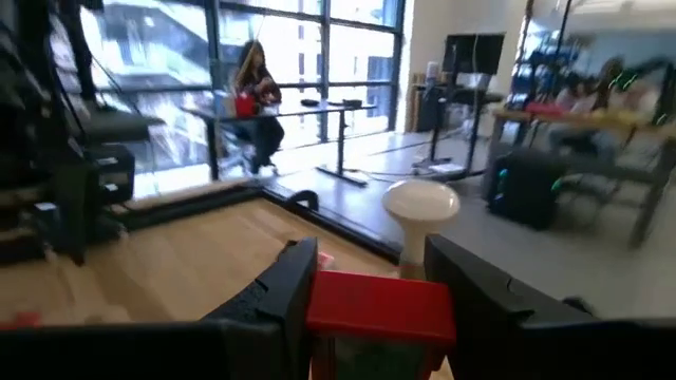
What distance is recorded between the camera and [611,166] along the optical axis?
2.510 metres

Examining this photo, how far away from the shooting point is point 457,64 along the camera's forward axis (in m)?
2.992

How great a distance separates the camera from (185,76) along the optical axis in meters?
3.366

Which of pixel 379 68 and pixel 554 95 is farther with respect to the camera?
pixel 379 68

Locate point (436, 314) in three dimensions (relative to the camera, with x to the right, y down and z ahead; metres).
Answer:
(0.021, 0.029, 0.079)

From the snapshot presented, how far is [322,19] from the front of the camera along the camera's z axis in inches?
164.71

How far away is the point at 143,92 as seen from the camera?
3.175 m

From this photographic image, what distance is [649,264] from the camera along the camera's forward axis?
2248 millimetres

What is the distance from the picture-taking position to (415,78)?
501.1cm

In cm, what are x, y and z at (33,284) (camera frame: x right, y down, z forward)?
(-46.1, 14.1, 49.9)

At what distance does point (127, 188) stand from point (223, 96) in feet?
7.504

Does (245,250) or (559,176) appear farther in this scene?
(559,176)

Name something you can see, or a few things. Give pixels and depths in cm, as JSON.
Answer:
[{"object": "seated person", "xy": [261, 83], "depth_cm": 273.4}]

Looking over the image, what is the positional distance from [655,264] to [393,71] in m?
3.899

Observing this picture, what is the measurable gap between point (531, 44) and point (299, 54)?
2587 mm

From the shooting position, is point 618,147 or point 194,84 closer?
point 618,147

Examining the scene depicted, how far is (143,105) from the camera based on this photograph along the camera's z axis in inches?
125.64

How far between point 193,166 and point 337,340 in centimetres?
387.9
